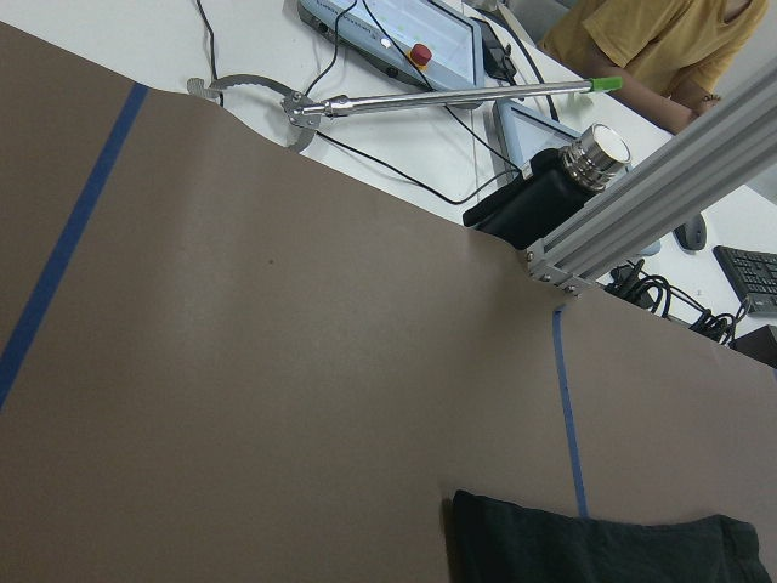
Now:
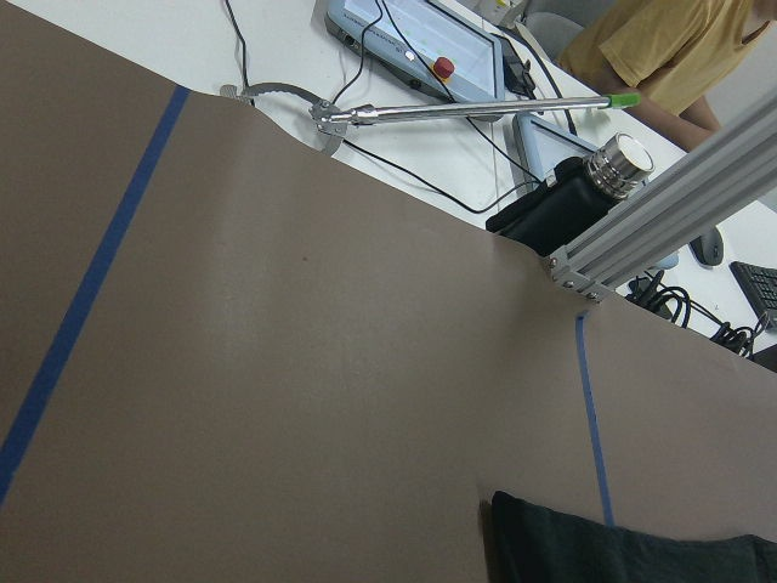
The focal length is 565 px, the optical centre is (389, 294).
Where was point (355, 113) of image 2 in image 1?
[328, 104]
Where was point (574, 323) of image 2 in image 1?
[551, 318]
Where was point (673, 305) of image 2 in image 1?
[654, 293]
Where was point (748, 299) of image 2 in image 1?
[731, 283]
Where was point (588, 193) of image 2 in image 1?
[564, 186]
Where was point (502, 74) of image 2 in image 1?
[481, 60]
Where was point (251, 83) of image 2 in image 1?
[220, 75]
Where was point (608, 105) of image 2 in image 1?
[590, 89]
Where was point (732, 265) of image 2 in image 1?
[715, 249]
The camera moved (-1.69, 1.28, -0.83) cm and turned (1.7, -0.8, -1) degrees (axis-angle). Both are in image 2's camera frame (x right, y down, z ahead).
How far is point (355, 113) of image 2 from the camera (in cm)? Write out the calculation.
Match in image 1: (328, 104)
Lens distortion: small
With the camera's turn undone = (328, 104) rotated by (-1.7, 0.8, 1) degrees = (340, 122)
Disparity in x = 340 - 355 = -15 px
Pixels from centre = 340 - 389 = -49 px
Depth = (focal length * move right - pixels from centre * move ahead) / disparity = (565 * (-1.69) - (-49) * (-0.83)) / (-15) = (-954.85 - 40.67) / (-15) = -995.52 / (-15) = 66.4 cm
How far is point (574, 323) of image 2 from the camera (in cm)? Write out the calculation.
Match in image 1: (551, 318)
Lens distortion: small
With the camera's turn undone = (551, 318) rotated by (-1.7, 0.8, 1) degrees = (559, 338)
Disparity in x = 559 - 574 = -15 px
Pixels from centre = 559 - 389 = 170 px
Depth = (focal length * move right - pixels from centre * move ahead) / disparity = (565 * (-1.69) - 170 * (-0.83)) / (-15) = (-954.85 - (-141.1)) / (-15) = -813.75 / (-15) = 54.2 cm
